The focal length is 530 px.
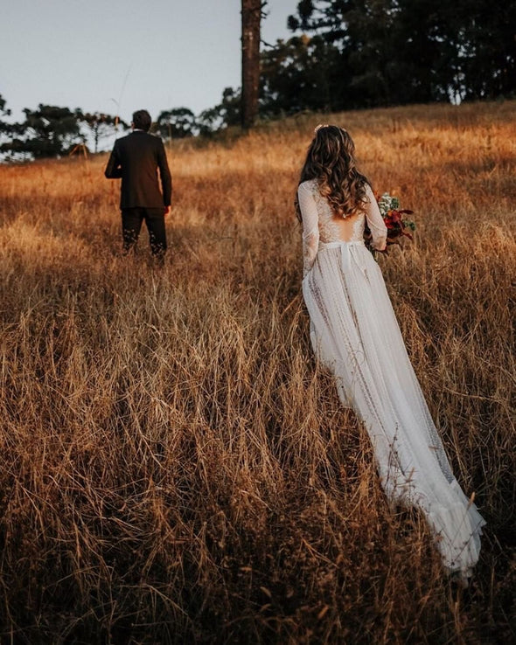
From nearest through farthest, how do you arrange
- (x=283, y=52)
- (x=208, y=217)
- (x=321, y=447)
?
(x=321, y=447)
(x=208, y=217)
(x=283, y=52)

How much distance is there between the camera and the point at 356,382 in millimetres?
3033

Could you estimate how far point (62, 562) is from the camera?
2268 mm

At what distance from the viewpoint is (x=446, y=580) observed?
86.4 inches

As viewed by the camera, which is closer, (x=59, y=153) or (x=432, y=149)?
(x=432, y=149)

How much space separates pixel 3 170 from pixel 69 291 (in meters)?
10.9

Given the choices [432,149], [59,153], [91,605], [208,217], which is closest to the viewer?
[91,605]

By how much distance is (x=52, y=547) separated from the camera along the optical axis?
89.0 inches

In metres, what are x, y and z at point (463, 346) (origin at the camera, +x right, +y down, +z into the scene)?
(1.38, 0.16, 3.53)

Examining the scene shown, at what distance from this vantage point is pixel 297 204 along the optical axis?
3.48 metres

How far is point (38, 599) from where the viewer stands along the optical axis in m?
2.06

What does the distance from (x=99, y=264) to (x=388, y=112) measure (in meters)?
16.3

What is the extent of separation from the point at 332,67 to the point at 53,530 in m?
42.4

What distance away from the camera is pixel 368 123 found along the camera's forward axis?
15.2 metres

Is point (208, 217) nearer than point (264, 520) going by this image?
No

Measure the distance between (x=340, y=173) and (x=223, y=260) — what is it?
2384 millimetres

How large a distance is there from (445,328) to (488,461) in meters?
1.31

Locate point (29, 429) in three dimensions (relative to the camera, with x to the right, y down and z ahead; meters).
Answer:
(-1.24, 0.58, 2.84)

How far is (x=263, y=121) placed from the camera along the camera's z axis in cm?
1688

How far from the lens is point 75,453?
2.75 metres

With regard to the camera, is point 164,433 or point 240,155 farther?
point 240,155

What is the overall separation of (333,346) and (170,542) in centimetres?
160

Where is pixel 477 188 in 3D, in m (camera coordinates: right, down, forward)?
(3.03, -1.86, 7.27)
